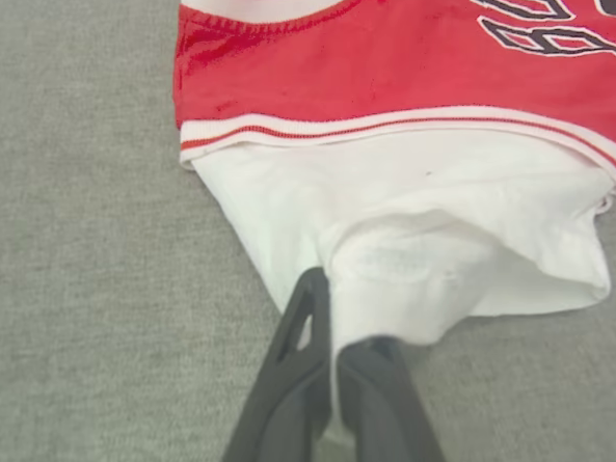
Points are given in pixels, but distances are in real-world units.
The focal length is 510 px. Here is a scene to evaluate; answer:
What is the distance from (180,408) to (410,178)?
9.9cm

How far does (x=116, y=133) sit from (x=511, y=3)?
200mm

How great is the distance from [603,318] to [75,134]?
20.7cm

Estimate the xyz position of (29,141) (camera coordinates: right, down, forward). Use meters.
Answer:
(-0.109, -0.035, 0.209)

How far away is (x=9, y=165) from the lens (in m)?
0.202

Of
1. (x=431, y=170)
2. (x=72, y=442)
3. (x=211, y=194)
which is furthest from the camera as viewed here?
(x=211, y=194)

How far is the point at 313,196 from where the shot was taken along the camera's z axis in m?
0.160

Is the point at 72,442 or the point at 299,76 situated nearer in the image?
the point at 72,442

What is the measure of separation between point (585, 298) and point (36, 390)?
169 mm

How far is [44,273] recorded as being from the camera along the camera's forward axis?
0.172m

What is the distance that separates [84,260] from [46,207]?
30 mm

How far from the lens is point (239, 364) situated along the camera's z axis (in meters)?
0.151

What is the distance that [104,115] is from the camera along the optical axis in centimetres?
21.7

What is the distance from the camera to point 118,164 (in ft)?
0.654

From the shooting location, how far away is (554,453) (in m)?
0.135

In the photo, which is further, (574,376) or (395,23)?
(395,23)

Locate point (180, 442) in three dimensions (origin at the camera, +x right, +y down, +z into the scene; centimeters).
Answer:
(-3.5, 5.8, 14.0)

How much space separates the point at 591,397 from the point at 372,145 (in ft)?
0.356

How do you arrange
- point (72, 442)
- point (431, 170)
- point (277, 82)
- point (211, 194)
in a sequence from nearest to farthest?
point (72, 442) → point (431, 170) → point (211, 194) → point (277, 82)

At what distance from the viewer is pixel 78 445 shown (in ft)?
0.459

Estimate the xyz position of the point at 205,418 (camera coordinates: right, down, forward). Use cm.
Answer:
(-2.8, 5.2, 14.3)

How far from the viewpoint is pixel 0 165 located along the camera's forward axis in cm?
20.2

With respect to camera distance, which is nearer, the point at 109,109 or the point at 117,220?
the point at 117,220
